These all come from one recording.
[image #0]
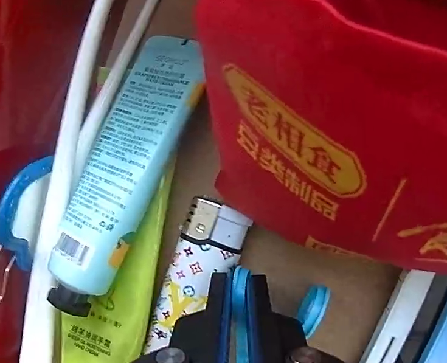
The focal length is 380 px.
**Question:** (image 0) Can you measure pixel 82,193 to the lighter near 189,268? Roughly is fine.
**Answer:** Best guess: 5 centimetres.

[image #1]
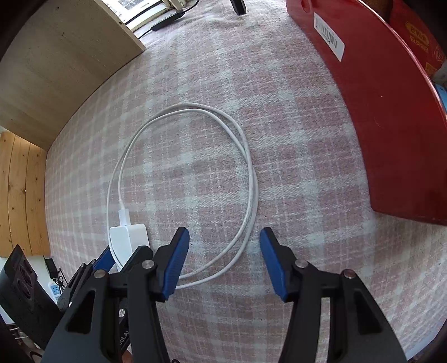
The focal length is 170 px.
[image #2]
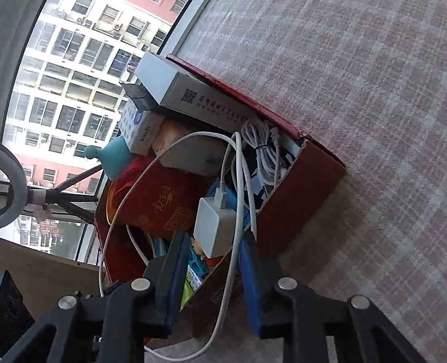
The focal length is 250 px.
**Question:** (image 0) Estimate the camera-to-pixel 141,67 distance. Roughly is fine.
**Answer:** About 14 centimetres.

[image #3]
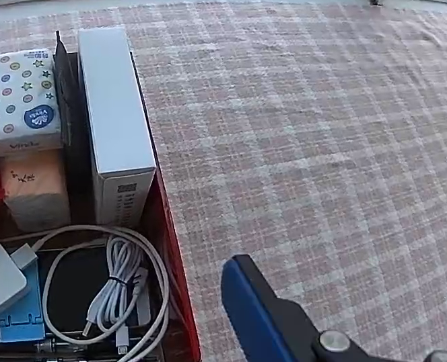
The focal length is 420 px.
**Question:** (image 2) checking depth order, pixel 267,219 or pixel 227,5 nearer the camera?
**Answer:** Pixel 267,219, by the look of it.

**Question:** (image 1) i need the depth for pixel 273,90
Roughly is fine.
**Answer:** Looks like 12 centimetres.

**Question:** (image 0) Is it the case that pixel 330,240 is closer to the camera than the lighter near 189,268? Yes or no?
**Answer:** yes

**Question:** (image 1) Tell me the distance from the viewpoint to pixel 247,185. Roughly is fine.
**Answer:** Estimated at 13 centimetres.

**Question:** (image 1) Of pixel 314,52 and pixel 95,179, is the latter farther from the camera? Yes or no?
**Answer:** yes

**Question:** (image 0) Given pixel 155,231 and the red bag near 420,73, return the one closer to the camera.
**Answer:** Looks like the red bag near 420,73.

